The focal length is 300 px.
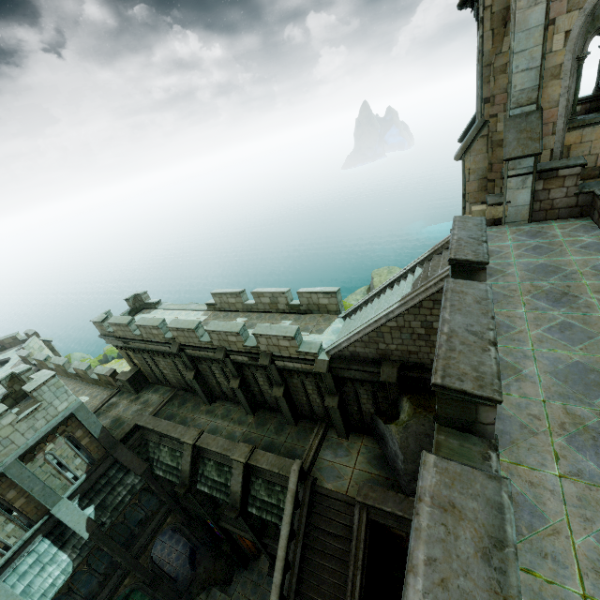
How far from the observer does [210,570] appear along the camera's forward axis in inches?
799

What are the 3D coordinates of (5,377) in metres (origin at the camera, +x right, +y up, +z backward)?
(-15.44, -4.05, -15.71)

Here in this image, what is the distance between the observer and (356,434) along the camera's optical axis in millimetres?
14852

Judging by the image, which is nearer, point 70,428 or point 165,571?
point 70,428

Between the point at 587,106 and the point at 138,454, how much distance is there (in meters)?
28.2

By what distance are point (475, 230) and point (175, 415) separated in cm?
1938

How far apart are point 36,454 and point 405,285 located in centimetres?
1857

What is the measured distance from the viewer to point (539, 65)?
818 cm

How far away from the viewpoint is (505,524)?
222 centimetres

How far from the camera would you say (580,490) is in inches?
141

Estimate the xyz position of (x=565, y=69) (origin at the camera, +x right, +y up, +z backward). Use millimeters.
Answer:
(7122, 6167, -8039)

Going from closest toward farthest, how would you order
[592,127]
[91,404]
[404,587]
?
[404,587]
[592,127]
[91,404]

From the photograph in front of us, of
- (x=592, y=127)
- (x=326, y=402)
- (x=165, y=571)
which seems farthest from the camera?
(x=165, y=571)

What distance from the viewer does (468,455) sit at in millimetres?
3451

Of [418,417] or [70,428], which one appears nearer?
[418,417]

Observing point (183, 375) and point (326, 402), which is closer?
point (326, 402)

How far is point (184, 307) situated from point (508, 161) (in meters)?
19.7

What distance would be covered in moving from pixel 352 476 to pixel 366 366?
5378mm

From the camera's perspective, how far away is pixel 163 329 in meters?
17.4

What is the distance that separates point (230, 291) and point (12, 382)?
1233 cm

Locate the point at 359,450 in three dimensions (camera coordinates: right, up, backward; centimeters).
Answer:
(280, -708, -1411)

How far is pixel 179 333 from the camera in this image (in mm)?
16500

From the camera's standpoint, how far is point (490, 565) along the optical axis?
2041 mm
